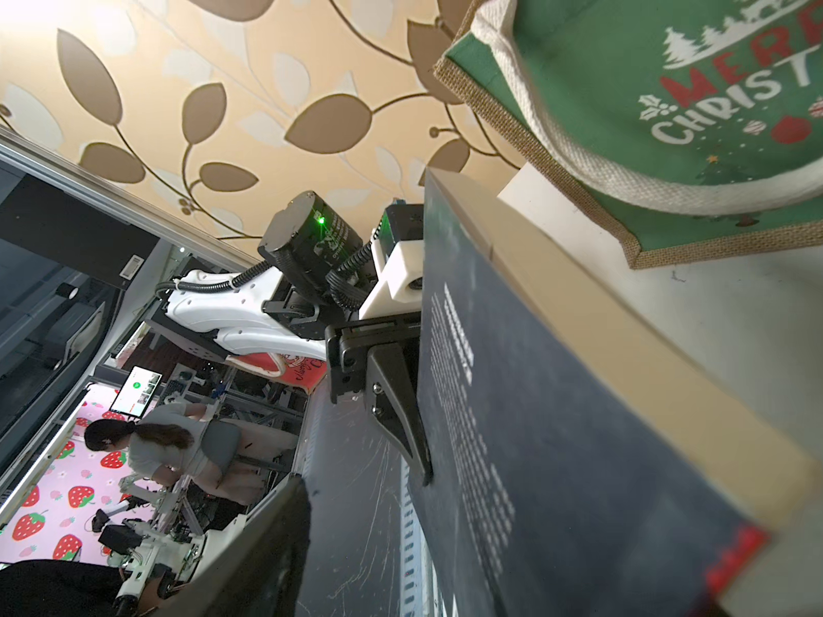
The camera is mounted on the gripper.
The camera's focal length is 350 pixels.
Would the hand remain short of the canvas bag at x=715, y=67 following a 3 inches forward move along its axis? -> Yes
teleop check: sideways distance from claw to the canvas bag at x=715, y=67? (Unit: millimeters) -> right 137
